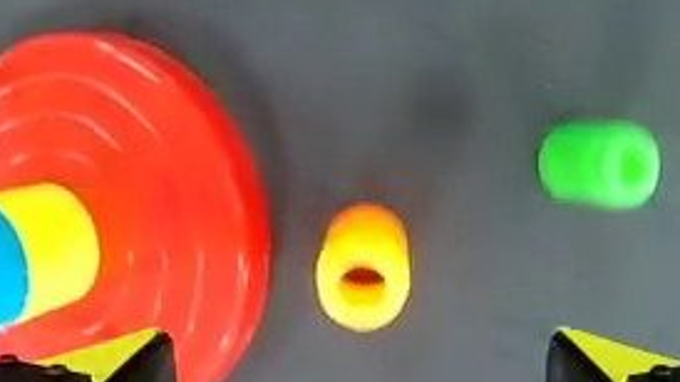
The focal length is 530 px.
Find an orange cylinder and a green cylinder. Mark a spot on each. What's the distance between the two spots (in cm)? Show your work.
Orange cylinder: pixel (366, 259), depth: about 14.9 cm
Green cylinder: pixel (601, 164), depth: about 15.1 cm
Gap in the image plane: about 7.7 cm
Depth gap = 15.1 - 14.9 = 0.2 cm
Total distance = sqrt(gap in the image plane^2 + depth gap^2) = sqrt(7.7^2 + 0.2^2) = 7.7 cm
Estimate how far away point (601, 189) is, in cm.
15.1
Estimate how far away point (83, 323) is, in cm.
17.9
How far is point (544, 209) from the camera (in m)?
0.201
